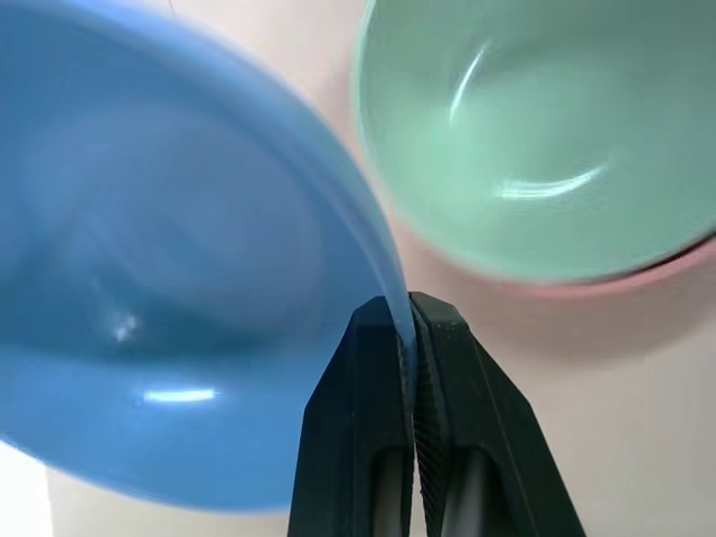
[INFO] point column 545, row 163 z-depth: 0.187 metres
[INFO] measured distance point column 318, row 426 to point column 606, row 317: 0.157 metres
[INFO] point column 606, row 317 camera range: 0.178 metres
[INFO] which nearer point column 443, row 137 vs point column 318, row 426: point column 318, row 426
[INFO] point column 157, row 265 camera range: 0.141 metres
